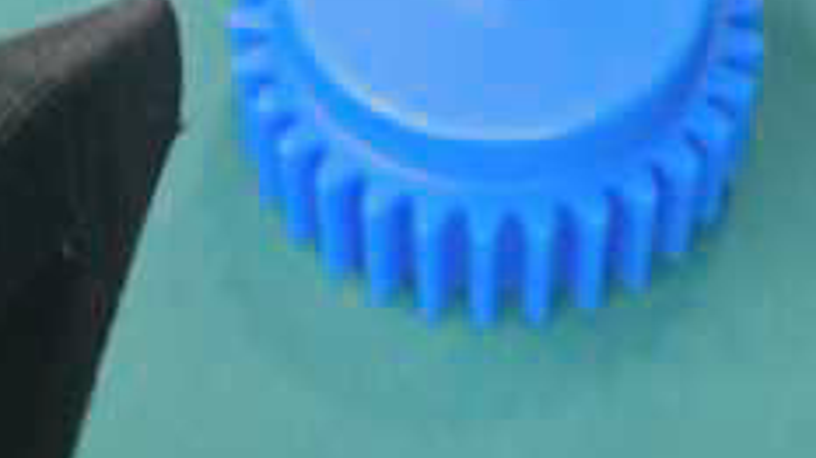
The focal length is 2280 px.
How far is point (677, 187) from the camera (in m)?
0.375
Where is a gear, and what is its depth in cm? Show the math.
Pixel: (499, 47)
Edge pixels: (232, 62), (761, 62)
Size in pixels = 761 − 232 = 529 px
Real size ≈ 9.0 cm
Depth = focal length × real size ÷ size in pixels = 2280 × 9.0 ÷ 529 = 38.8 cm
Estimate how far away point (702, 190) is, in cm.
38.6
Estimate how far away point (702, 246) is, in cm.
39.4
